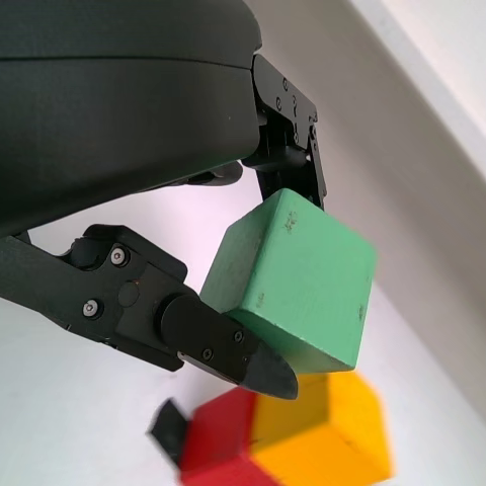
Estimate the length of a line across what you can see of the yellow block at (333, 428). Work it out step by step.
True size: about 6.1 cm
Edge pixels: (252, 428), (384, 428)
Apparent size = 384 - 252 = 132 px
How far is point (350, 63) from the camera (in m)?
0.526
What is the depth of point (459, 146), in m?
0.537
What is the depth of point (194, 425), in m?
0.224
